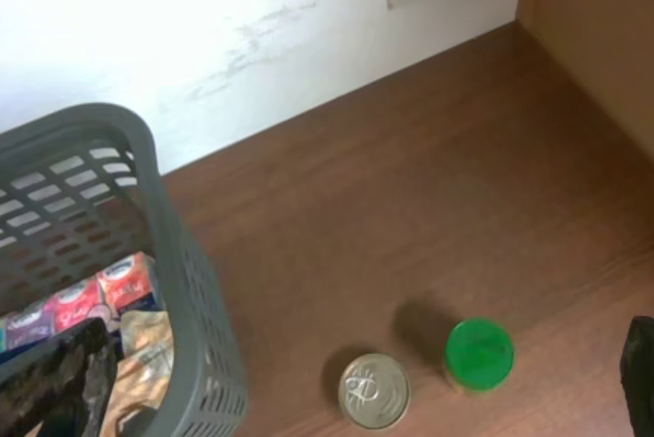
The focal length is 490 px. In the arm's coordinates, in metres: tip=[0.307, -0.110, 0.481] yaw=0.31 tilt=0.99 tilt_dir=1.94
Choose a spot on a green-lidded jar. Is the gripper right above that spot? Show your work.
Green-lidded jar: at (478, 359)
Going straight down, the gripper lands: below the picture
Gap right in the picture ≈ 0.068 m
Gap up in the picture ≈ 0.069 m
Picture right, in the arm's axes = (cos(yaw), sin(yaw)) = (cos(0.31), sin(0.31)) = (0.952, 0.305)
Picture up, in the arm's axes = (-sin(yaw), cos(yaw)) = (-0.305, 0.952)
Move = gap right × picture right + gap up × picture up = 0.068 × (0.952, 0.305) + 0.069 × (-0.305, 0.952) = (0.044, 0.086) m
Goal = tip + move = (0.307, -0.110) + (0.044, 0.086) = (0.351, -0.024) m
Length of the move = √(0.044² + 0.086²) = 0.097 m
Lined up (within 0.02 m)? 0.097 ≥ 0.02, so no
